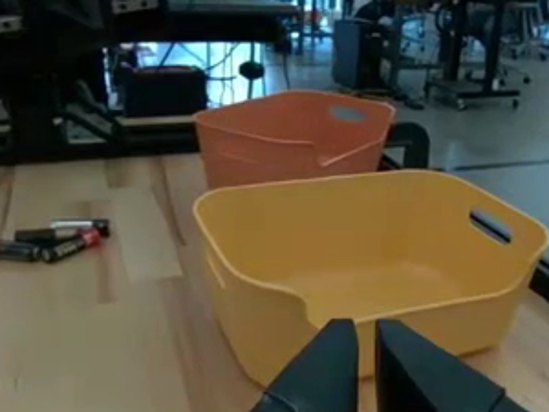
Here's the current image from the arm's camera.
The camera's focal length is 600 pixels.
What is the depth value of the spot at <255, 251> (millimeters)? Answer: 422 mm
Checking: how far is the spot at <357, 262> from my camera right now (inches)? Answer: 17.9 in
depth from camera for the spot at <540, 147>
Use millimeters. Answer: 3696 mm
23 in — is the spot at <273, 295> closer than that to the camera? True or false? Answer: true
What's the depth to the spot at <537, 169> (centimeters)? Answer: 328.7 cm
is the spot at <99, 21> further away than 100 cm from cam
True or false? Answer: false
